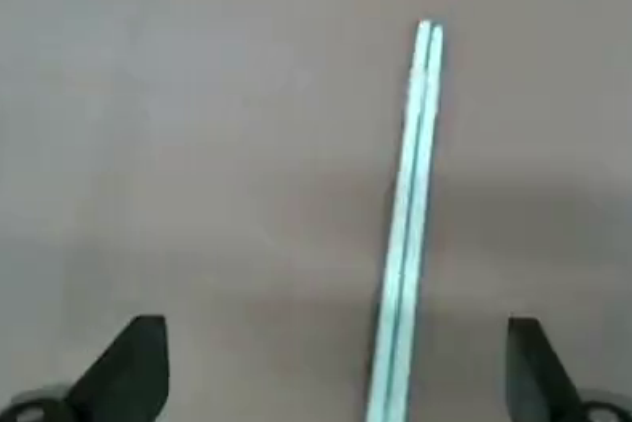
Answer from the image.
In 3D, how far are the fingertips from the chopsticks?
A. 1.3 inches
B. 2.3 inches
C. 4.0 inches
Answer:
C. 4.0 inches
